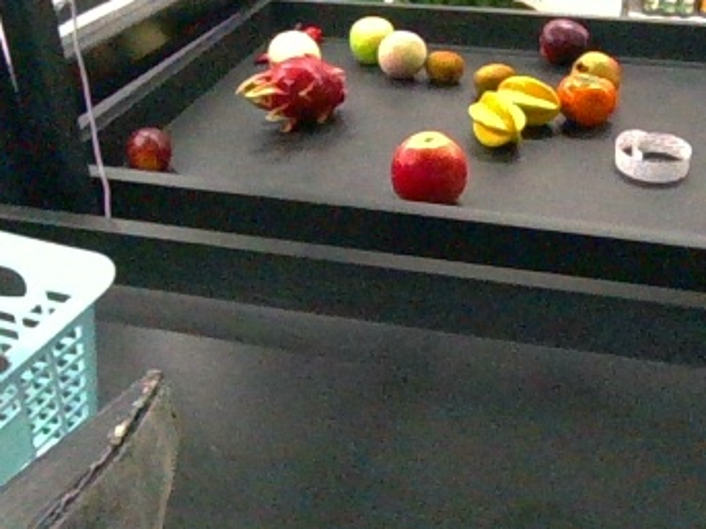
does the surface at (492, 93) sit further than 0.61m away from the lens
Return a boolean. true
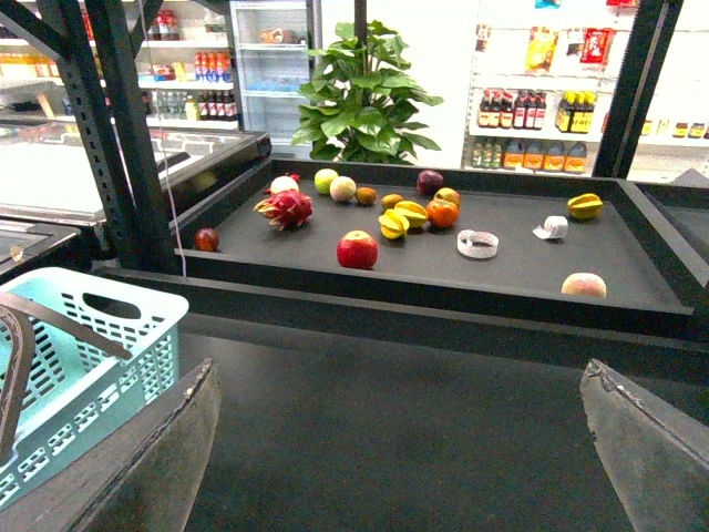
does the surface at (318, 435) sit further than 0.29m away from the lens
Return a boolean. true
